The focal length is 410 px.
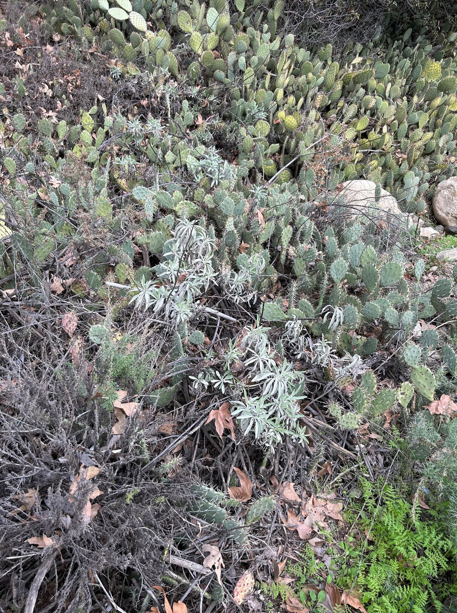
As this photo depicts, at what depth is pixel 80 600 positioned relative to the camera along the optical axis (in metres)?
1.50

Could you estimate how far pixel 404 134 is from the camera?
5562mm

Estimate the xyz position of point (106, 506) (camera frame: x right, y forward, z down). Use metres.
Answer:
(-0.49, 1.64, 0.80)

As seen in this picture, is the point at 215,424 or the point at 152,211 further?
the point at 152,211

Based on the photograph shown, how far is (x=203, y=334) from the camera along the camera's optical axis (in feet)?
7.84

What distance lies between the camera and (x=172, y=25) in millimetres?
5000

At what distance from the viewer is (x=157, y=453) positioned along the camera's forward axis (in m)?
2.04

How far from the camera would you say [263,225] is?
3186mm

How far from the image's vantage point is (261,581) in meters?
1.93

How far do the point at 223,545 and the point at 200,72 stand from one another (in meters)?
4.85

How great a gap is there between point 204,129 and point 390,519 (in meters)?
3.80

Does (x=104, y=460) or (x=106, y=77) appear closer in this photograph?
(x=104, y=460)

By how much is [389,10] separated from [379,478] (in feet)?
23.0

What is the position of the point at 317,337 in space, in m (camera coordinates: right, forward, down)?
(0.60, 2.78, 0.21)

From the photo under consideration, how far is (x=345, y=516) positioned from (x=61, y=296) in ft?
6.87

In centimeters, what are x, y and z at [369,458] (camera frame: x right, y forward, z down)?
(83, 244, 90)

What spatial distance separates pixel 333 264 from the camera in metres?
2.75

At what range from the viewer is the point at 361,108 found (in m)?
5.43

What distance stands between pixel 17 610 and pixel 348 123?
5.61m

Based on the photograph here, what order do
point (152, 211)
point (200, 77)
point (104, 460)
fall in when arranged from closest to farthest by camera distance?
point (104, 460) → point (152, 211) → point (200, 77)

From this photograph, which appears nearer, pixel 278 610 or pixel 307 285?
pixel 278 610

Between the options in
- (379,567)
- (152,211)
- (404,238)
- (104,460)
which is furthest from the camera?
(404,238)

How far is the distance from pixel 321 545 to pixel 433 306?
192 centimetres
